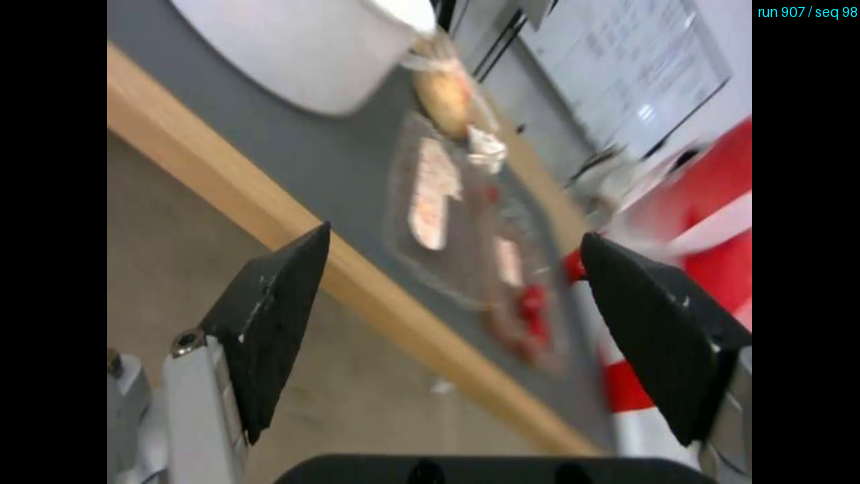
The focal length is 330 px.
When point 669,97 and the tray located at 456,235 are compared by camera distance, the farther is point 669,97.
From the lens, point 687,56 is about 2.7 m away.
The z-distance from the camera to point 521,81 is 3.1 m.
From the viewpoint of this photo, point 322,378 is 1.0 m away.
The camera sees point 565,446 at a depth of 0.3 m.
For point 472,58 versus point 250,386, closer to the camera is point 250,386.
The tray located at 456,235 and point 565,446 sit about 0.2 m from each other.
